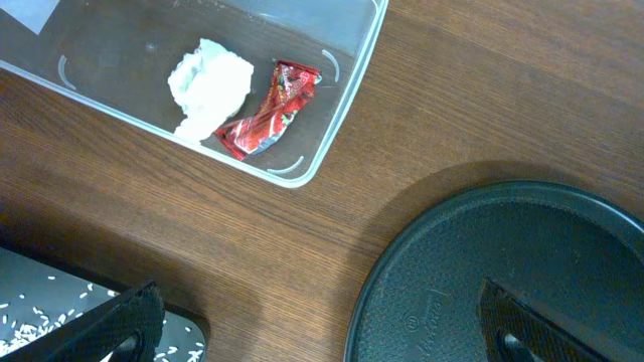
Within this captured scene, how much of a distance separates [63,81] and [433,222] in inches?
15.73

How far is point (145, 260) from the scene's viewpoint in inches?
12.08

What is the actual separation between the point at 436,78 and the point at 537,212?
17.4cm

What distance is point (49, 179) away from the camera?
1.033 feet

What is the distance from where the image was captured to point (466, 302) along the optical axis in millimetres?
311

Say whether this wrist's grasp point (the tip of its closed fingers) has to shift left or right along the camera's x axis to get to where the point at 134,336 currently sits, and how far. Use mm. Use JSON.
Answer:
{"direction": "left", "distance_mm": 47}

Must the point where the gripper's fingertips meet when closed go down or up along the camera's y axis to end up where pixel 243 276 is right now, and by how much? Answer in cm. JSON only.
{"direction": "down", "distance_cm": 5.6}

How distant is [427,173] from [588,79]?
0.222 metres

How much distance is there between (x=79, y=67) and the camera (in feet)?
1.097

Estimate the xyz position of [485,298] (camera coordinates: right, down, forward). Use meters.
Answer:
(0.046, 0.033, 0.092)

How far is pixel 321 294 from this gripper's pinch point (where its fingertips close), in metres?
0.227

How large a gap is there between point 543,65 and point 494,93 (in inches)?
2.77

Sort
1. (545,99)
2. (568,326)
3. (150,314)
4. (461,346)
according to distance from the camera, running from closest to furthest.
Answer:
1. (568,326)
2. (150,314)
3. (461,346)
4. (545,99)

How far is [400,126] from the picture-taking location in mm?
343

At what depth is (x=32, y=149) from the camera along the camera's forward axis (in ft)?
1.046

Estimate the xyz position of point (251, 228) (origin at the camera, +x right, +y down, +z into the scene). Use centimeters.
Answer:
(-7.0, 4.6, 31.7)

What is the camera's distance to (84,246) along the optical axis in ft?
1.005

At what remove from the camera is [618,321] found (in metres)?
0.315

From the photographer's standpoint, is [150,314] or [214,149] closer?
[150,314]

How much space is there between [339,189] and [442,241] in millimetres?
112

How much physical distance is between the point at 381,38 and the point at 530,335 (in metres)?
0.346

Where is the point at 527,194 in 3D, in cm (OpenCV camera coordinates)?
(20.7, 1.3, 32.8)

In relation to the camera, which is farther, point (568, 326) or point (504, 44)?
point (504, 44)

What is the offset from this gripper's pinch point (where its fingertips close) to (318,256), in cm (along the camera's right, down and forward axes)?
(-0.3, 3.9, 22.1)

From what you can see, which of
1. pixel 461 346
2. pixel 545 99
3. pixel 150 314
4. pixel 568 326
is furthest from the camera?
pixel 545 99

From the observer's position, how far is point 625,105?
14.25 inches

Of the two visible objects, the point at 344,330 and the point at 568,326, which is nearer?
the point at 568,326
